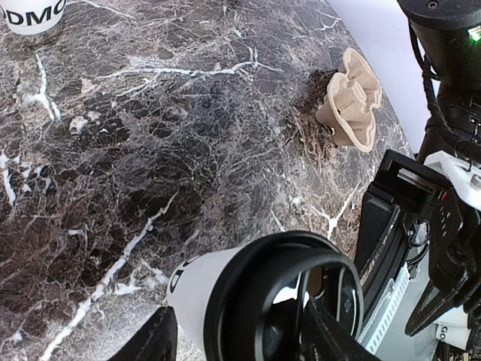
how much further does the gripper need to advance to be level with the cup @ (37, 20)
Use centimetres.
12.4
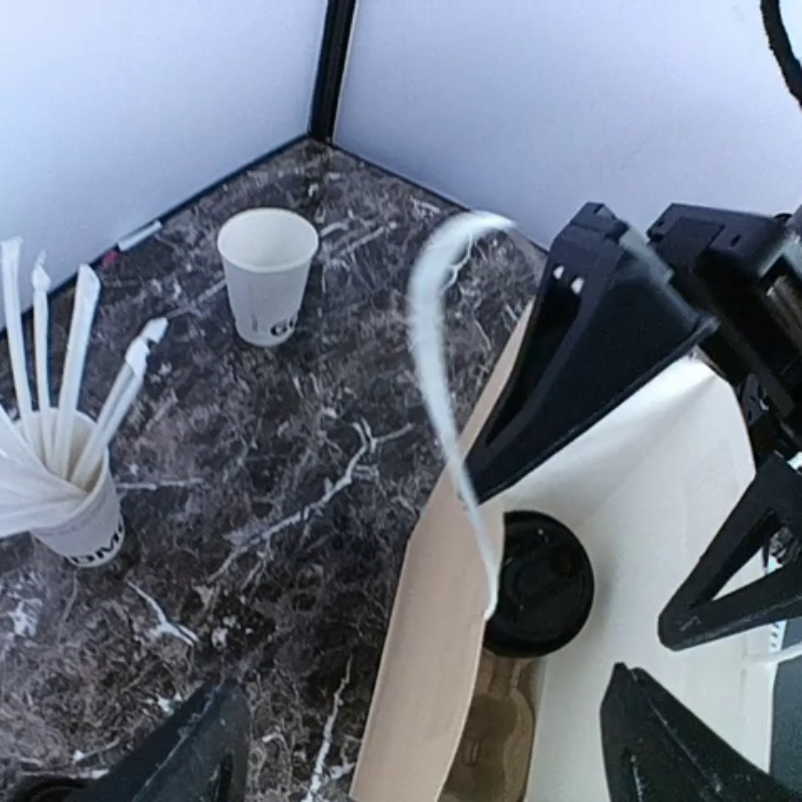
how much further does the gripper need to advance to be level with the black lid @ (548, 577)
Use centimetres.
18.4
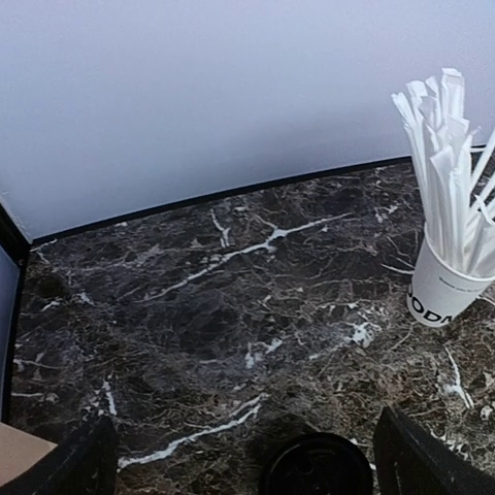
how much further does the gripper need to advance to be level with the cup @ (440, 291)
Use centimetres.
18.0
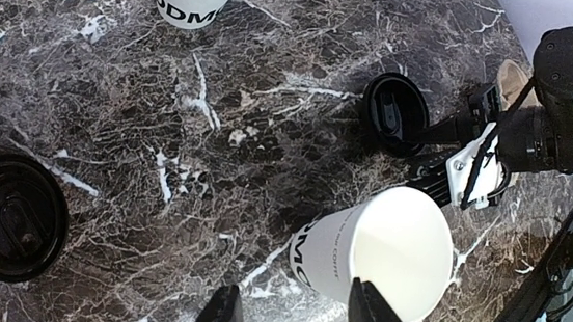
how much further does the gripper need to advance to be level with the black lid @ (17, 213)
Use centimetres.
8.8
